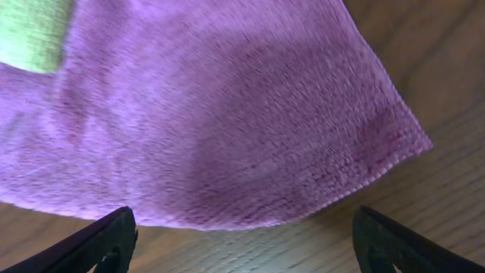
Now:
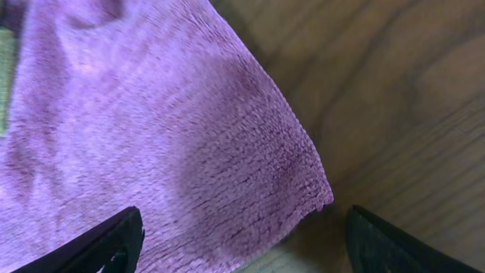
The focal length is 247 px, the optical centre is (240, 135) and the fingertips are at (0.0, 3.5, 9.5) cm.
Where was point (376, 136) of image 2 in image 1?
[462, 96]
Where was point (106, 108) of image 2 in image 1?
[171, 53]
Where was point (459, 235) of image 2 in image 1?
out of view
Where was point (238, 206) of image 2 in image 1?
[321, 154]
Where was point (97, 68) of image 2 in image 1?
[164, 10]
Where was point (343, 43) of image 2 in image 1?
[439, 6]
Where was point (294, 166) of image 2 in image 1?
[382, 119]
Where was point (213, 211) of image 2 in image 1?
[293, 157]
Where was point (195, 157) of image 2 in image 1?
[279, 105]
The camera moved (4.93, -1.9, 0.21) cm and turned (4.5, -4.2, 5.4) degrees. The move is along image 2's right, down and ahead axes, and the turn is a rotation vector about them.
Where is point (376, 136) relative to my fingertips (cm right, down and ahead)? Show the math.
Same point in image 1: (462, 96)
Lens distortion: small
With the camera's turn undone = (462, 96) rotated by (-4.5, 4.2, -5.4) degrees = (490, 91)
Disparity in x = 490 − 376 = 114 px
Pixels from centre = 490 − 240 = 250 px
Depth = (focal length × move right − pixels from centre × move ahead) ÷ disparity = (247 × 4.93 − 250 × 0.21) ÷ 114 = (1217.71 − 52.5) ÷ 114 = 1165.21 ÷ 114 = 10.2 cm
Right of the camera = (x − centre x) × depth ÷ focal length = (376 − 240) × 10.2 ÷ 247 = 5.6 cm
Down from the camera = (y − centre y) × depth ÷ focal length = (136 − 135) × 10.2 ÷ 247 = 0.0 cm
From the fingertips = (right, down, depth) − fingertips = (5.6, 0.0, 10.2) − (0.0, 3.5, 9.5) = (5.6, -3.5, 0.7) cm
Would the fingertips close on that exact spot? no
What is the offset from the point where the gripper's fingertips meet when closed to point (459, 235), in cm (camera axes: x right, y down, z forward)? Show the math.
Same point in image 1: out of view, so can't triangulate
Depth by eye ≈ 8.5 cm
Right of the camera = (x − centre x) × depth ÷ focal length = (459 − 240) × 8.5 ÷ 247 = 7.5 cm
Down from the camera = (y − centre y) × depth ÷ focal length = (235 − 135) × 8.5 ÷ 247 = 3.4 cm
From the fingertips = (right, down, depth) − fingertips = (7.5, 3.4, 8.5) − (0.0, 3.5, 9.5) = (7.5, -0.1, -1.0) cm
Would the fingertips close on that exact spot? no
